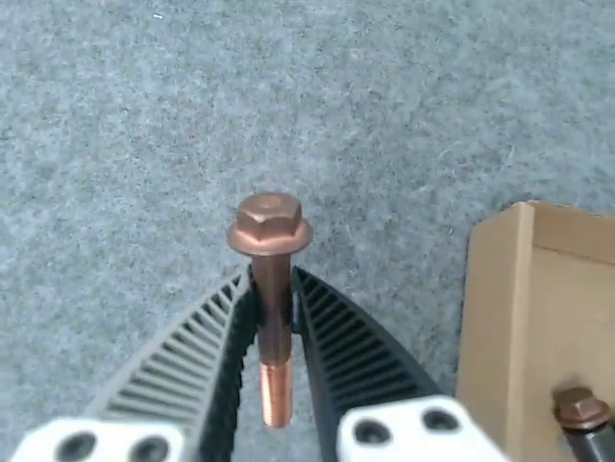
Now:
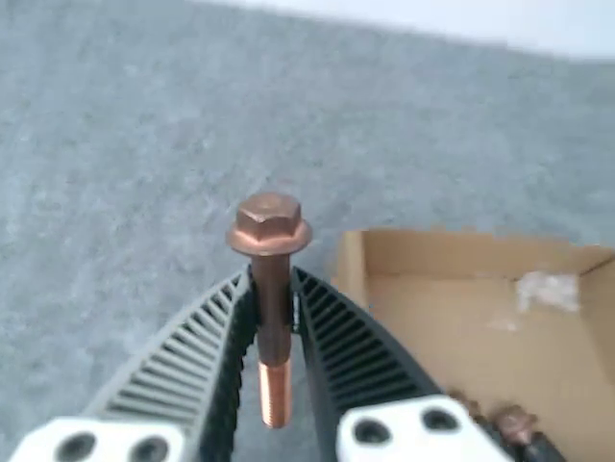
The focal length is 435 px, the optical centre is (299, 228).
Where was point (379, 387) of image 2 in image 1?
on the gripper
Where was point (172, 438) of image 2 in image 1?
on the gripper
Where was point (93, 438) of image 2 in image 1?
on the gripper
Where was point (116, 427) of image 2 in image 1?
on the gripper
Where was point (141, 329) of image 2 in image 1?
hidden
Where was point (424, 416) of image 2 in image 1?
on the gripper
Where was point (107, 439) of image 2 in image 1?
on the gripper
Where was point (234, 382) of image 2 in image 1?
on the gripper
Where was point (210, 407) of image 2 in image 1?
on the gripper
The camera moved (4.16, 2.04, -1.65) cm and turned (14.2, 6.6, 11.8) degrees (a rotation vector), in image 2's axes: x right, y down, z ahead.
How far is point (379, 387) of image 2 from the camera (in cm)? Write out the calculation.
In image 1: it moves with the camera, so can't triangulate
Estimated depth ≈ 8.3 cm
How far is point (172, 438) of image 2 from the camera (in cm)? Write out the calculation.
In image 1: it moves with the camera, so can't triangulate
Estimated depth ≈ 7.0 cm
